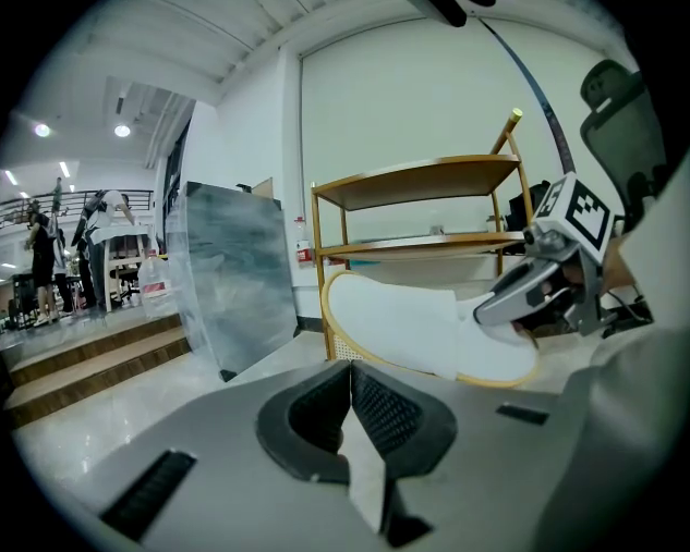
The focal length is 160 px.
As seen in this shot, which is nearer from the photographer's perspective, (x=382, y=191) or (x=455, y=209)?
(x=382, y=191)

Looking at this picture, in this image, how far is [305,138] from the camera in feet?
3.237

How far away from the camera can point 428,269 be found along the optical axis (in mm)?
662

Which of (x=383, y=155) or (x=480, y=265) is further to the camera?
(x=383, y=155)

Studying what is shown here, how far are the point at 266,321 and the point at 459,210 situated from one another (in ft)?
3.828

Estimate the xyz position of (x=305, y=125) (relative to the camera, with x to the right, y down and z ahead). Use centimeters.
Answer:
(-29.8, -114.1, 97.1)

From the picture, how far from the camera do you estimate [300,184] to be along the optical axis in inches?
40.18

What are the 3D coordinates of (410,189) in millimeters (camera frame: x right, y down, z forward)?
(243, -321, 547)

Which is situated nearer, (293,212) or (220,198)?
(220,198)

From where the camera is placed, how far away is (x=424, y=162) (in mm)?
376

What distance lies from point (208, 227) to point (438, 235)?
80.9cm

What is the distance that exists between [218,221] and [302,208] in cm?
57.6

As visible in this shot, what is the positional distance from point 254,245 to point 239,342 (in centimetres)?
45.9

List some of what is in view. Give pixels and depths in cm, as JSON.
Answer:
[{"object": "grey marbled panel", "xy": [235, 280], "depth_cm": 64.6}, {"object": "slipper", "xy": [421, 329], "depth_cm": 16.0}]

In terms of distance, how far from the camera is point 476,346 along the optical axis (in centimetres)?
14.5

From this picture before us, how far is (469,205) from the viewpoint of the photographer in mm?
712

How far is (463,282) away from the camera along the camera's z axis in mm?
612

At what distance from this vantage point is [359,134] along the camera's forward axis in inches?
33.25
